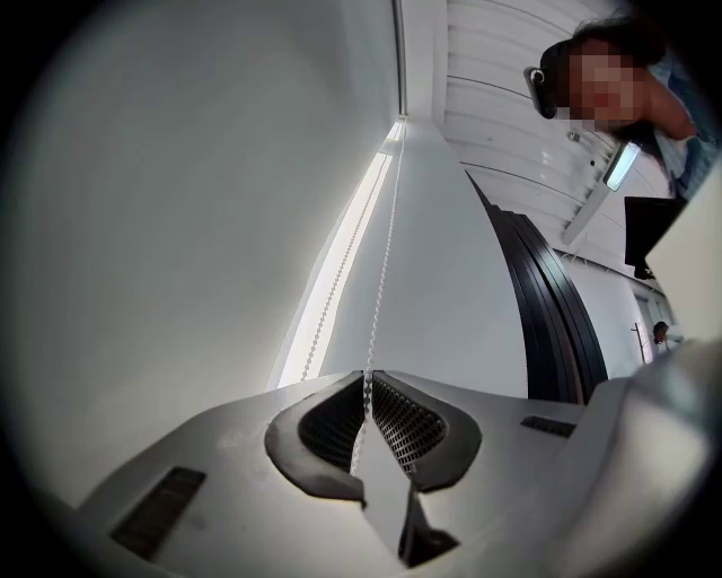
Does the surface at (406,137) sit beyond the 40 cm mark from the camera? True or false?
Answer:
True.
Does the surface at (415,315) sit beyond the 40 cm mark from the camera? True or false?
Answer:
False.
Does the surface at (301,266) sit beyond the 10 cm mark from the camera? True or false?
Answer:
True.
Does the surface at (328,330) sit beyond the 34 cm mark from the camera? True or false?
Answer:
False.
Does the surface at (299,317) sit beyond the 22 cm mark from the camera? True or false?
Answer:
False.
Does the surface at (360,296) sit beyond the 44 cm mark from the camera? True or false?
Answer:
False.
